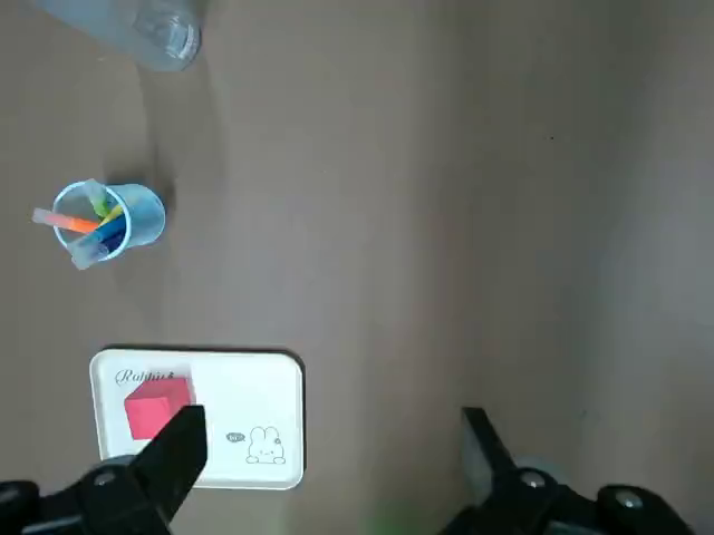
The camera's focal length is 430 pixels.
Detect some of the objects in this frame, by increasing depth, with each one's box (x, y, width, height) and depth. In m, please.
- clear plastic bottle: [32, 0, 169, 71]; 0.458 m
- light blue cup: [52, 182, 114, 79]; 0.527 m
- pink cube: [124, 378, 68, 62]; 0.567 m
- white rectangular tray: [90, 349, 215, 141]; 0.631 m

